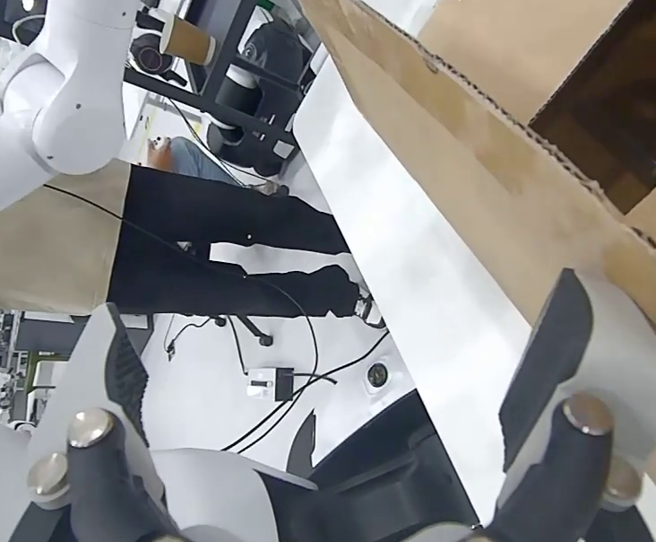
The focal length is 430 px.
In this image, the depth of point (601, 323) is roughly 3.2 in.
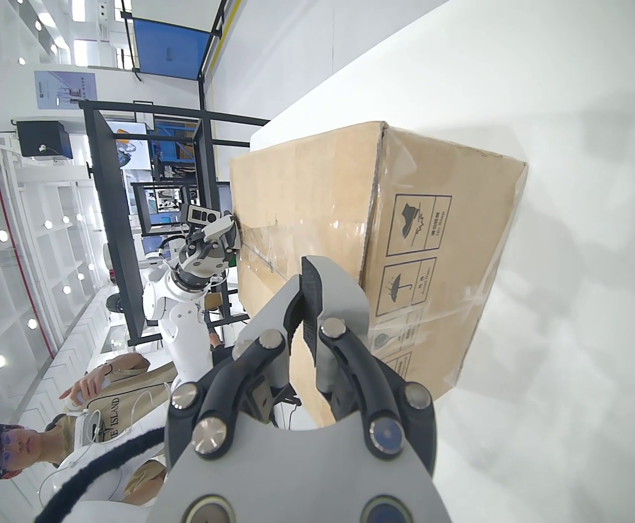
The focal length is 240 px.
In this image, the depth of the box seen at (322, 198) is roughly 6.0 in.
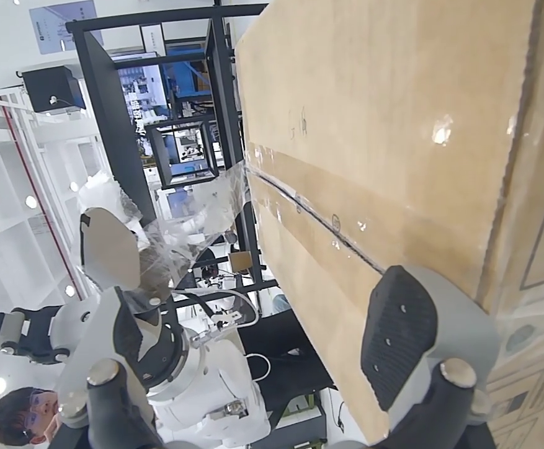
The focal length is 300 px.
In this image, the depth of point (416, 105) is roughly 3.4 in.
